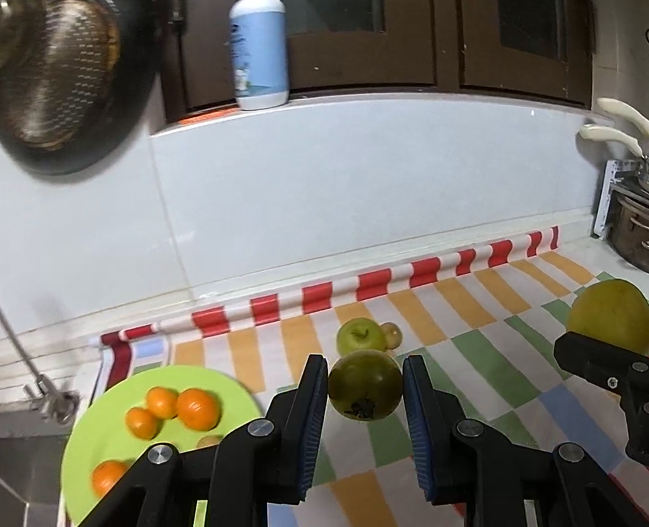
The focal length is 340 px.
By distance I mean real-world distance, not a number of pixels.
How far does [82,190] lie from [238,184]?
0.617ft

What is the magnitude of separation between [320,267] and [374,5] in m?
0.364

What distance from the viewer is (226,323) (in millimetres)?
406

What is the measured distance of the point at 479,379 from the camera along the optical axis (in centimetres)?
29.4

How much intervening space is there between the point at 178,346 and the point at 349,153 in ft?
1.024

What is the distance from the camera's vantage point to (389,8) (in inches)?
13.99

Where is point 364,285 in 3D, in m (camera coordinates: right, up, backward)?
(0.050, -0.027, -0.424)

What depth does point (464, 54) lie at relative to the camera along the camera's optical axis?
1.321ft

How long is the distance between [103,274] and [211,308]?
5.88 inches

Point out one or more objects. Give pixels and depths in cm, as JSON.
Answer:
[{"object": "striped mat", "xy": [479, 323], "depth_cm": 36.7}, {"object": "dark green fruit", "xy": [364, 385], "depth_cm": 11.0}]

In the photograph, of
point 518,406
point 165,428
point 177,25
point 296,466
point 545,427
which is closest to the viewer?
point 296,466

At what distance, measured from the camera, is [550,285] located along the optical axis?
1.343 ft

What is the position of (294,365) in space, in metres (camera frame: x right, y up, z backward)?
(-0.034, -0.107, -0.347)

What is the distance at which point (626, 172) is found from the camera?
45.0 cm

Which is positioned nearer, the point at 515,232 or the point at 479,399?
the point at 479,399

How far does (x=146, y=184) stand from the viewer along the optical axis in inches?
12.90

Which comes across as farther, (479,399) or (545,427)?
(479,399)

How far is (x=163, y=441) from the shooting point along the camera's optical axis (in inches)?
10.61
